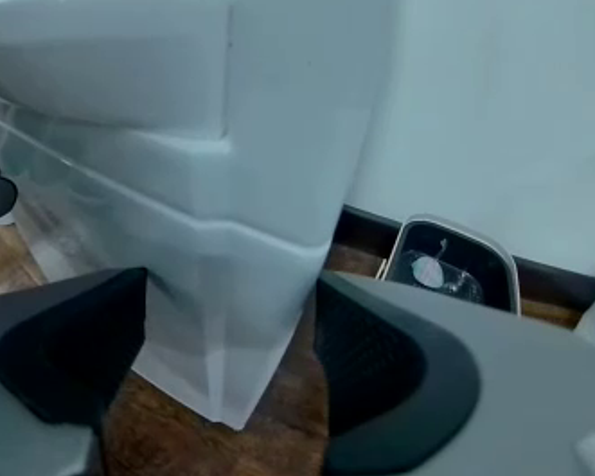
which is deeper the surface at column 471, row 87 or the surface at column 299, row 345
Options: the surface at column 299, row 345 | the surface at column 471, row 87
the surface at column 299, row 345

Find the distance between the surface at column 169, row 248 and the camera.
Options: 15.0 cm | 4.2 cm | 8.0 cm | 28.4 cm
8.0 cm

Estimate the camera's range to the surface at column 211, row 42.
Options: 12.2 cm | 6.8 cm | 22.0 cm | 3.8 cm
3.8 cm

